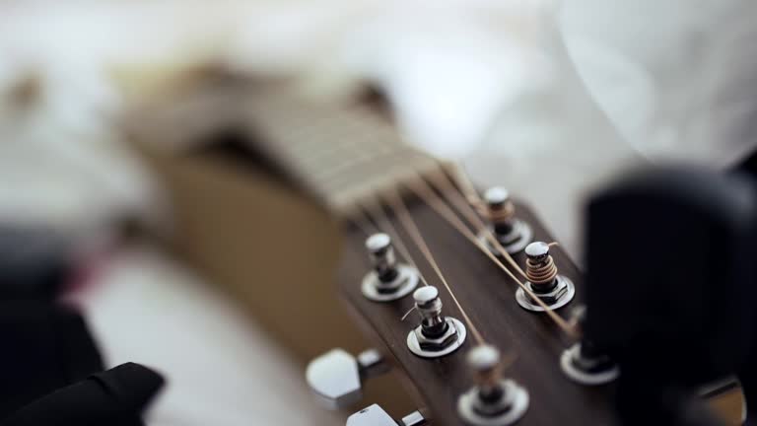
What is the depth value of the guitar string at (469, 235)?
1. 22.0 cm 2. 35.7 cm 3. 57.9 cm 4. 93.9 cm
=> 2
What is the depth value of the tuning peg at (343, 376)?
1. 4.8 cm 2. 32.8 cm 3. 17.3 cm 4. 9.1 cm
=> 2
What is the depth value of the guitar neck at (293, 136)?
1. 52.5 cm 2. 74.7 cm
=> 1
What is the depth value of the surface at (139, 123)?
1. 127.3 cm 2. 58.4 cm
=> 2
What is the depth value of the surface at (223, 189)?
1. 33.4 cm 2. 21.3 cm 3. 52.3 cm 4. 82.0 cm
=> 3
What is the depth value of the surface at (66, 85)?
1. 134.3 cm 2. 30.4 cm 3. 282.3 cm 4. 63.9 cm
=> 4
